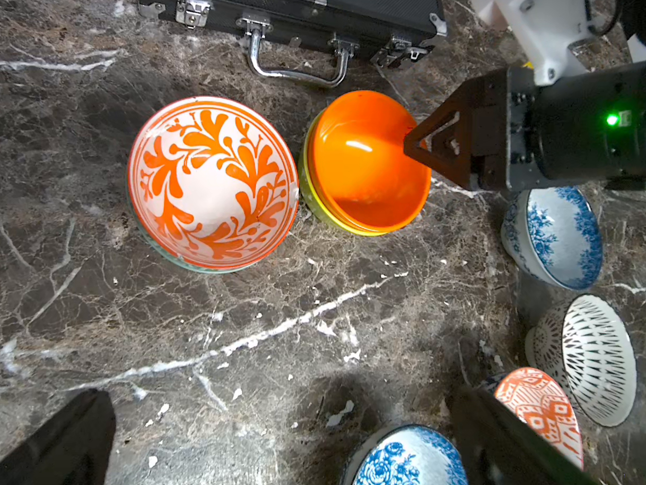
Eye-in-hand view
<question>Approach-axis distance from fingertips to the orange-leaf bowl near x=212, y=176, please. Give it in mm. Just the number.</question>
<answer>196</answer>
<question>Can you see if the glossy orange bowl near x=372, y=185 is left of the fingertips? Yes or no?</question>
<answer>No.</answer>
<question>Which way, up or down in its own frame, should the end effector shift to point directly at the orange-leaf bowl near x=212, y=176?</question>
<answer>down</answer>
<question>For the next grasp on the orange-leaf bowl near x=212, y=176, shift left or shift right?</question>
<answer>left</answer>
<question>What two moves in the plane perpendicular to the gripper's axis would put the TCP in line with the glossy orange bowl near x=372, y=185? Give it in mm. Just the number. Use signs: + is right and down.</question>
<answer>81, 45</answer>
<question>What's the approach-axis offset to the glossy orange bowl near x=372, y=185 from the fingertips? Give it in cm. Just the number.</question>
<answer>24</answer>
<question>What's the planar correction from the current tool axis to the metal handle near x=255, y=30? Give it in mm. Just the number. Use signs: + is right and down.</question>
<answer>-25, -73</answer>
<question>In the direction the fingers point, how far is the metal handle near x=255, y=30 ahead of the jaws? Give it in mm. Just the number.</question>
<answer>294</answer>
